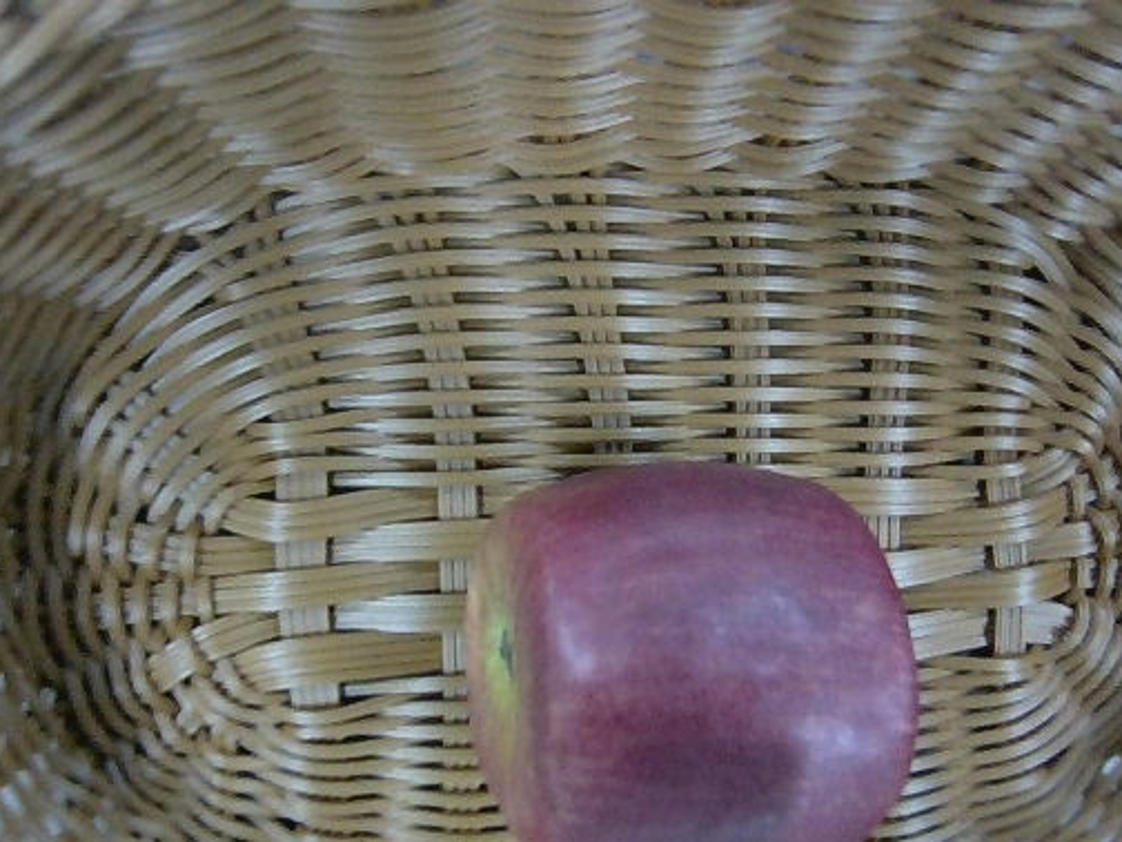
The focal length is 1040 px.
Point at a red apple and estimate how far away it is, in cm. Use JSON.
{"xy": [691, 667], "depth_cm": 15.8}
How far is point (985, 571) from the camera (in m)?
0.24
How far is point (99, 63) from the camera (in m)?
0.15
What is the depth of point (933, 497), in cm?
23.6
